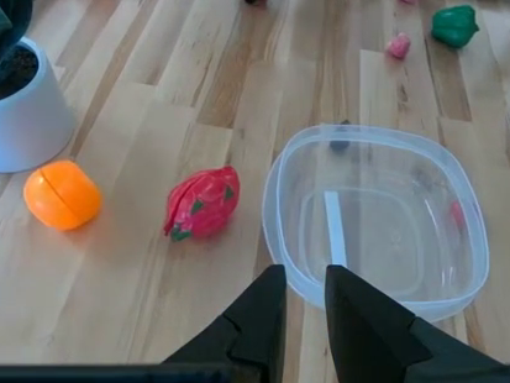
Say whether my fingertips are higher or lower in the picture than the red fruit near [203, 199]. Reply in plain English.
In the picture, the fingertips appear lower than the red fruit near [203, 199].

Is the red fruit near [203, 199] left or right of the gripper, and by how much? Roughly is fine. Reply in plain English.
Close to 7 centimetres to the left.

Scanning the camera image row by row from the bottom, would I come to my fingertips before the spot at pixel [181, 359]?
No.

